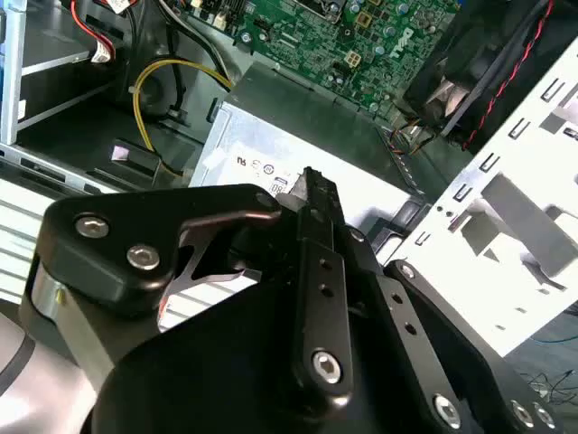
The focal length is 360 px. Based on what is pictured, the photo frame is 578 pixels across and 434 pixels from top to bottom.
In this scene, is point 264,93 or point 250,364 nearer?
point 250,364

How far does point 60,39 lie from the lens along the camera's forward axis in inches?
10.27

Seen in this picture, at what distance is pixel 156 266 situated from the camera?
75 millimetres

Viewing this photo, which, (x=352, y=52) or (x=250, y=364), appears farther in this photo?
(x=352, y=52)

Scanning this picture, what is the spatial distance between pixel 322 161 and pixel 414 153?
118 mm

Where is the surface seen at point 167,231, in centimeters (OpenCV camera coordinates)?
(-2.8, 0.4, 8.4)

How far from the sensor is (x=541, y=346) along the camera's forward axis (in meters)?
1.800

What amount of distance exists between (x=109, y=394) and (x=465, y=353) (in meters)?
0.086

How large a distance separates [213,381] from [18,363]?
0.452 m

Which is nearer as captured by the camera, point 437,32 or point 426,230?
point 426,230

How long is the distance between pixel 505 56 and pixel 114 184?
0.770ft

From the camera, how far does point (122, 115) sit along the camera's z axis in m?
0.341

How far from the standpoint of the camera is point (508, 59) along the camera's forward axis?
18.1 cm

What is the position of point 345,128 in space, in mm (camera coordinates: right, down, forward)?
(45, -67, 282)

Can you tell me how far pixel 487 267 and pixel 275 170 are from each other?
360 mm

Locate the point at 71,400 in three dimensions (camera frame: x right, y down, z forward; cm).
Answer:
(-24.6, 21.1, 40.2)

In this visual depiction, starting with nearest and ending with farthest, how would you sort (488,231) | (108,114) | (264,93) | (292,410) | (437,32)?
(292,410) → (264,93) → (437,32) → (108,114) → (488,231)

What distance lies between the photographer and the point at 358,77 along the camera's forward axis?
0.326 meters

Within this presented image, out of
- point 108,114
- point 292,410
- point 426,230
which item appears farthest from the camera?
point 108,114

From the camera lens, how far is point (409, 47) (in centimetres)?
31.1

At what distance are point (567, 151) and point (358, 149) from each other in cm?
26.1

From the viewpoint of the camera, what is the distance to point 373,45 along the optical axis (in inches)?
12.27

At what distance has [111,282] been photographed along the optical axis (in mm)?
69
